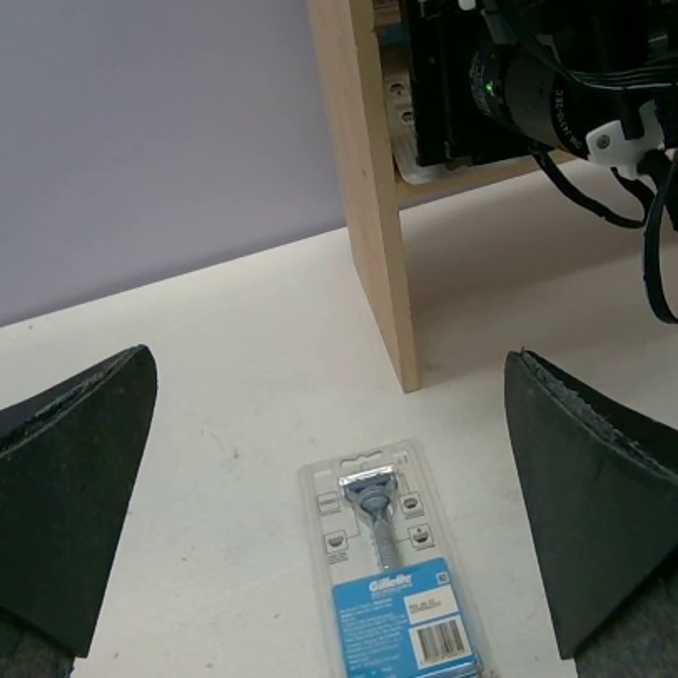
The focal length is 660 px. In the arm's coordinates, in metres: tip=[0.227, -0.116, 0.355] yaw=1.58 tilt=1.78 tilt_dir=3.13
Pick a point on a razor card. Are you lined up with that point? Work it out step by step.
Razor card: at (391, 586)
Going straight down, the gripper lands: below the picture
Error right in the picture ~ -0.016 m
Error up in the picture ~ 0.109 m
Picture right, in the arm's axes = (cos(yaw), sin(yaw)) = (cos(1.58), sin(1.58)) = (-0.009, 1.000)
Picture up, in the arm's axes = (-sin(yaw), cos(yaw)) = (-1.000, -0.009)
Move = error right * picture right + error up * picture up = -0.016 * (-0.009, 1.000) + 0.109 * (-1.000, -0.009) = (-0.109, -0.017) m
New position = tip + move = (0.227, -0.116) + (-0.109, -0.017) = (0.118, -0.133) m
Length of the move = sqrt((-0.109)**2 + (-0.017)**2) = 0.110 m
Lined up (within 0.02 m)? 0.110 >= 0.02, so no
